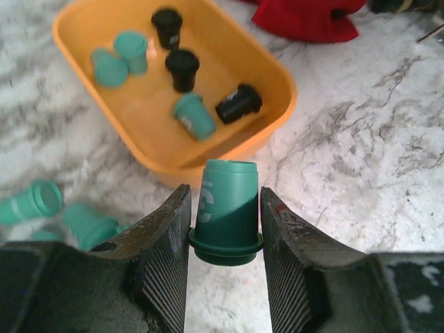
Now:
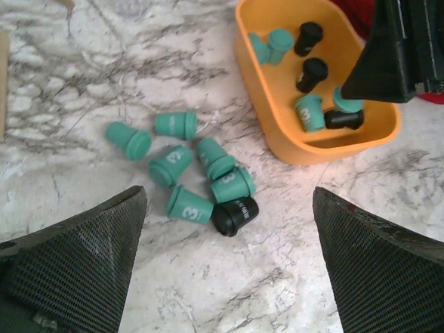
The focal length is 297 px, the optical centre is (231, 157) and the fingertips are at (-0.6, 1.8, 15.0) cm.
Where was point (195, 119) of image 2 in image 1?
[54, 186]
